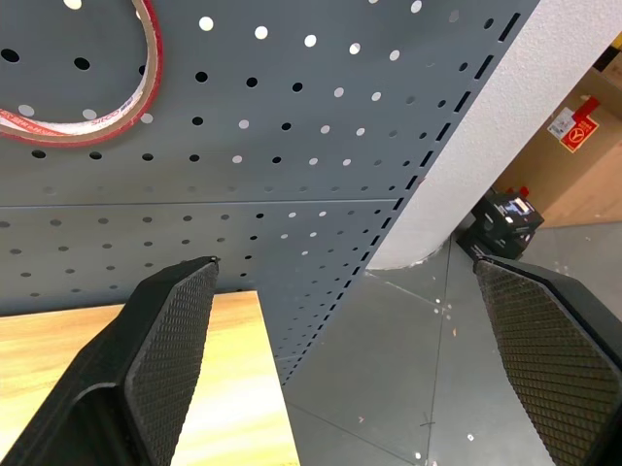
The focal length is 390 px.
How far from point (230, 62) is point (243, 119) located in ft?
0.106

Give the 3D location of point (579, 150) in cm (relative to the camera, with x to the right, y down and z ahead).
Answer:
(86.7, -26.1, 121.3)

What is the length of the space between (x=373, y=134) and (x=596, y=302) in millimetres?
180

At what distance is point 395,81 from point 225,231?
0.478 ft

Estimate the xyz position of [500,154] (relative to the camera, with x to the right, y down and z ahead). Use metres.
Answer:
(0.431, -0.175, 0.854)

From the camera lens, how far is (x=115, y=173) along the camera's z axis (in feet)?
0.664

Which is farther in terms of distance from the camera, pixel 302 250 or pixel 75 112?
pixel 302 250

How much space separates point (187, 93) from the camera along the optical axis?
0.176 metres

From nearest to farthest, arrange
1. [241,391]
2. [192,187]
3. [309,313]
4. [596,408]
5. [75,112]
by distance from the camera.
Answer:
[596,408]
[75,112]
[192,187]
[241,391]
[309,313]

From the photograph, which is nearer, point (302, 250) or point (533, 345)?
point (533, 345)

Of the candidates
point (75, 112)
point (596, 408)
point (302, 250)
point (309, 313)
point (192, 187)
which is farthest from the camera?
point (309, 313)

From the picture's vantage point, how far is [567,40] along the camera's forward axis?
0.642 m

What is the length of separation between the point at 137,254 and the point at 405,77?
0.206m

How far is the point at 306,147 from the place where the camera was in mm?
229

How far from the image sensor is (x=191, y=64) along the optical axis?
0.544 ft

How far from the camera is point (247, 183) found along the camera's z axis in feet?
0.778

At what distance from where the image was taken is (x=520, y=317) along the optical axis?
0.085m

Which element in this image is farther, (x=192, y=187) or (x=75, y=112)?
(x=192, y=187)

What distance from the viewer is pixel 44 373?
0.252 meters

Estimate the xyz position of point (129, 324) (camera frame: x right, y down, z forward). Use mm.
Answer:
(-31, 16, 67)

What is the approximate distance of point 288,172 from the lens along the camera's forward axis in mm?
241

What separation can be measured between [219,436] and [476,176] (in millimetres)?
832

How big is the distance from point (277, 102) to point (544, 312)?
0.158 metres
